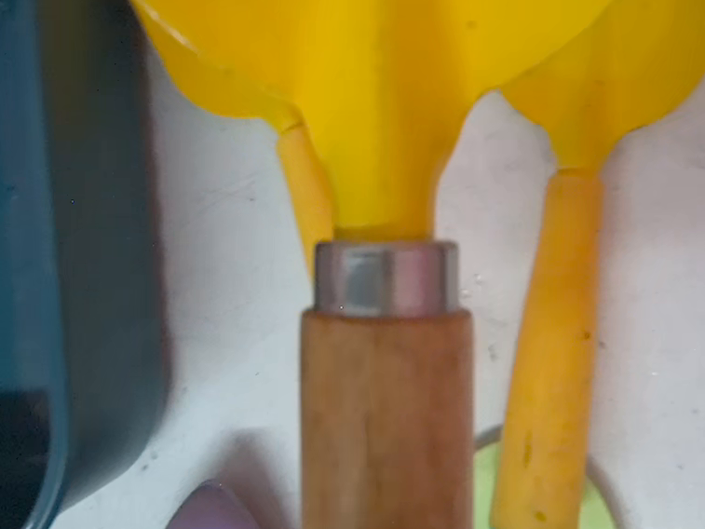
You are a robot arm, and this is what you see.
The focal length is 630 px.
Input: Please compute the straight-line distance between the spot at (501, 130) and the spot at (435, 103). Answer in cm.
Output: 13.7
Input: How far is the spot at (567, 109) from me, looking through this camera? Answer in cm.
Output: 19.0
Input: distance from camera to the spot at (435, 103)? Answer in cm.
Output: 7.6
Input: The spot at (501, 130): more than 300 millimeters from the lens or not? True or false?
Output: false
